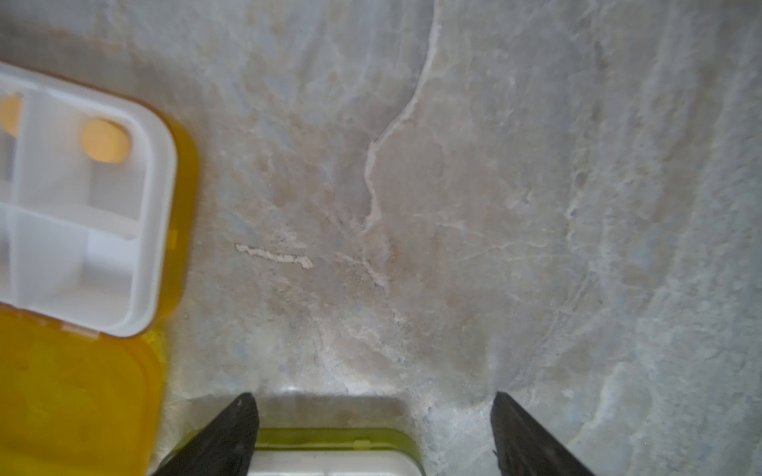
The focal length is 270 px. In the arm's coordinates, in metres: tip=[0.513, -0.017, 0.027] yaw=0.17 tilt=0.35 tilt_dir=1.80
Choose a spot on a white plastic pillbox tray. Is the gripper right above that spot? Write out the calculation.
White plastic pillbox tray: at (83, 210)
Where the gripper would land: (371, 389)
Gap right in the image: about -0.101 m
Gap up in the image: about 0.063 m
Image right, in the arm's axes = (cos(yaw), sin(yaw)) = (cos(0.17), sin(0.17)) = (0.986, 0.169)
Image up, in the arm's axes = (-sin(yaw), cos(yaw)) = (-0.169, 0.986)
Move = gap right * image right + gap up * image up = -0.101 * (0.986, 0.169) + 0.063 * (-0.169, 0.986) = (-0.110, 0.045) m
New position = tip + move = (0.513, -0.017) + (-0.110, 0.045) = (0.403, 0.028) m
Distance to move = sqrt((-0.110)^2 + 0.045^2) = 0.119 m
Lined up (within 0.02 m)? 0.119 >= 0.02, so no
